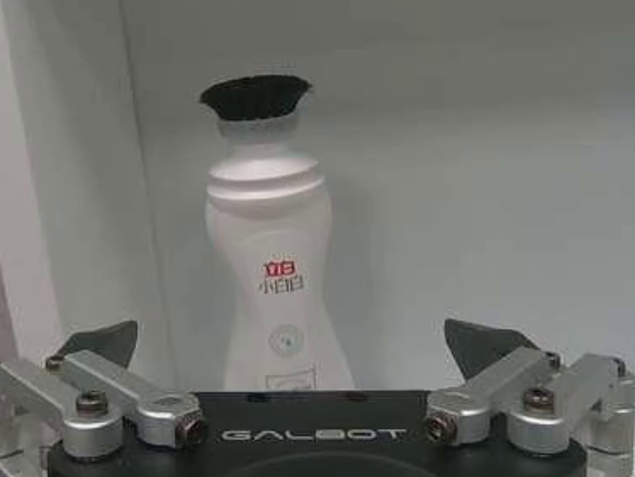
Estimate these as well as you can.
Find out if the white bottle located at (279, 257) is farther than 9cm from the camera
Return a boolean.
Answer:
True
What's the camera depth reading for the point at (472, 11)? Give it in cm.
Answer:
About 26.0cm.
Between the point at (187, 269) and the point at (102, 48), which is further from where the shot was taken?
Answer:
The point at (187, 269).
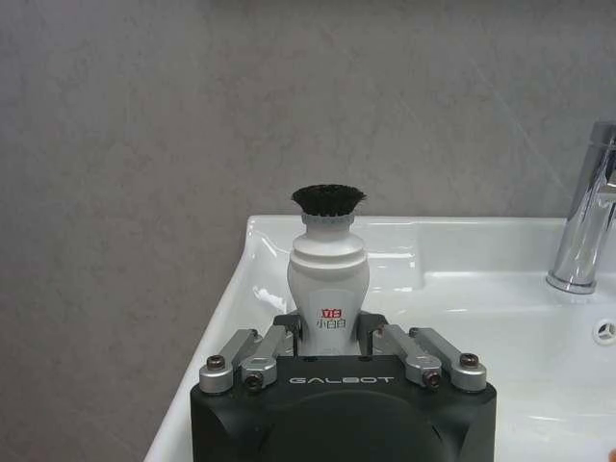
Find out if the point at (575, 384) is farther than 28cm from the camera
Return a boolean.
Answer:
True
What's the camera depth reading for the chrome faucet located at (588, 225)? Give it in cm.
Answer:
About 42.4cm.
